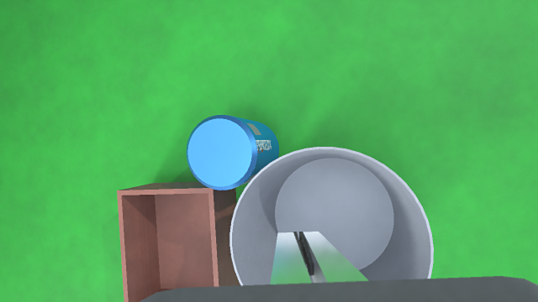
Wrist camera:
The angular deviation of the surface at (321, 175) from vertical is 90°.
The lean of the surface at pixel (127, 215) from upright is 1°.
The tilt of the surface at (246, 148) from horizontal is 1°.
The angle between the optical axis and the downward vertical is 14°.
